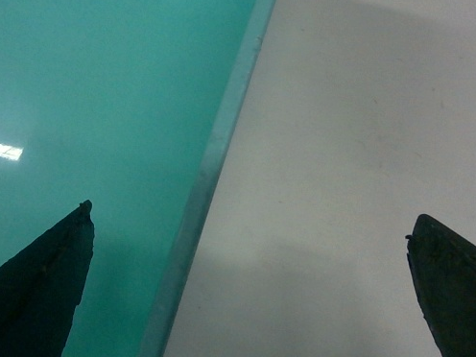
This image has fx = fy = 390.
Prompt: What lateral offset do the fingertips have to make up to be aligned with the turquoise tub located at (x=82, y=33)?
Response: left: 75 millimeters

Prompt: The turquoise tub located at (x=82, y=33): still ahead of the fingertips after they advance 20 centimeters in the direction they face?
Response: no

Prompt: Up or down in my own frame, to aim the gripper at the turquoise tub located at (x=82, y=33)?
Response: up

